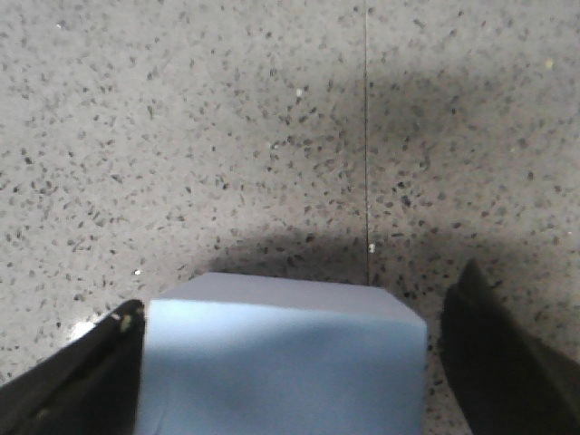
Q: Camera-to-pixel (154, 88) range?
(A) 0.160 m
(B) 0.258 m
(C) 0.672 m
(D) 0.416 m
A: (A) 0.160 m
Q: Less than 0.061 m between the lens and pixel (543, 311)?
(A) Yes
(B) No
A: (B) No
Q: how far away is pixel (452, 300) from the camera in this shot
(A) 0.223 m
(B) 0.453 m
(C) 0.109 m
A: (C) 0.109 m
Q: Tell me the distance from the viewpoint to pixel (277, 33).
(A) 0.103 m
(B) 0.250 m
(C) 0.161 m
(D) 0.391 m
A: (C) 0.161 m
